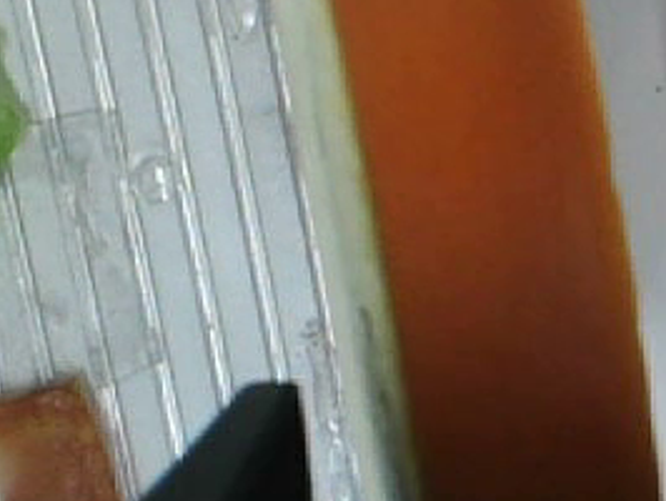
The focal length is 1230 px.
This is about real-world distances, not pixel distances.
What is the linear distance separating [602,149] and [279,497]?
0.05m

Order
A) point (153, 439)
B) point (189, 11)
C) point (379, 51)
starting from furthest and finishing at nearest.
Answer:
point (153, 439)
point (189, 11)
point (379, 51)

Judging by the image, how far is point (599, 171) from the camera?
0.09 m

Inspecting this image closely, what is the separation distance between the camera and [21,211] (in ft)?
0.78

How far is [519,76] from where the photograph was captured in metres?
0.09

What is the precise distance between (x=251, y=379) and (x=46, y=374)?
0.04 meters

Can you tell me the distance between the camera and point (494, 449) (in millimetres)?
87

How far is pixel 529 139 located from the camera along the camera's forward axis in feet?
0.28

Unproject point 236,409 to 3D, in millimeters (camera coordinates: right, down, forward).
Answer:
(-8, 14, 114)

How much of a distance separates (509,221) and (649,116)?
0.450ft

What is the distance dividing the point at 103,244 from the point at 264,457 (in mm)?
131

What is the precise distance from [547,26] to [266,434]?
0.05m

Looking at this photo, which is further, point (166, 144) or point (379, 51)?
point (166, 144)

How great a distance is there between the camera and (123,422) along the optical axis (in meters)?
0.24

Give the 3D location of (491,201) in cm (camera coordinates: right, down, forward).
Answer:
(1.1, -0.3, 8.4)

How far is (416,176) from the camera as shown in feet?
0.27

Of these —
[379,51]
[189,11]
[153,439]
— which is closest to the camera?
[379,51]

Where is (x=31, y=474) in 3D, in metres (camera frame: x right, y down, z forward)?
(-0.055, 0.041, 0.243)

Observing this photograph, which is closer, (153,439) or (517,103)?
(517,103)

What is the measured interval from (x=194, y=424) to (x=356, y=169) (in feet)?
0.11

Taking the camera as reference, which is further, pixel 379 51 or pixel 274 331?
pixel 274 331

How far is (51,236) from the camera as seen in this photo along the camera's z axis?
237 mm

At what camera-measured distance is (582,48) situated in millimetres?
88
